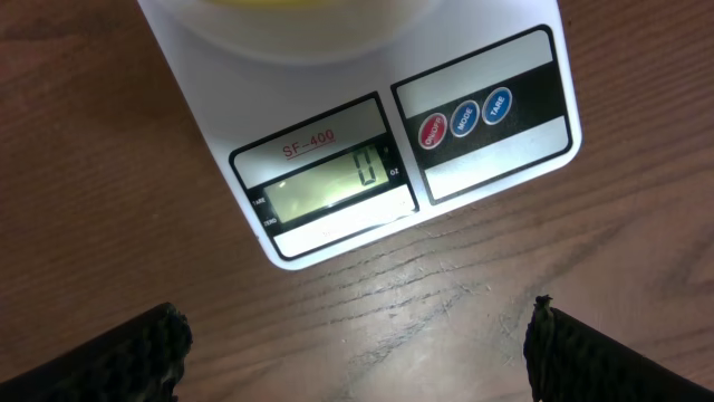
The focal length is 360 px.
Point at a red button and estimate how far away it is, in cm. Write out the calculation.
Position in the image: (432, 130)
Edge pixels: (424, 147), (441, 114)
Apparent span = sqrt((441 - 424)**2 + (147 - 114)**2) = 37 px
True span ~ 1.5 cm
Distance from the camera = focal length * true span / apparent span = 360 * 1.5 / 37 = 14.6 cm
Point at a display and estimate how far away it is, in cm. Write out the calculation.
Position in the image: (353, 173)
Edge pixels: (272, 207), (381, 162)
Apparent span = sqrt((381 - 272)**2 + (207 - 162)**2) = 118 px
True span ~ 5.2 cm
Distance from the camera = focal length * true span / apparent span = 360 * 5.2 / 118 = 15.9 cm
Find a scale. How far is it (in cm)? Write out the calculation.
Position in the image: (368, 132)
Edge pixels: (203, 135), (580, 135)
Apparent span = 580 - 203 = 377 px
True span ~ 16.1 cm
Distance from the camera = focal length * true span / apparent span = 360 * 16.1 / 377 = 15.4 cm
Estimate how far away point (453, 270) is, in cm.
18.8
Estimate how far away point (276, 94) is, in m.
0.14
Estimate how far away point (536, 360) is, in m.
0.10
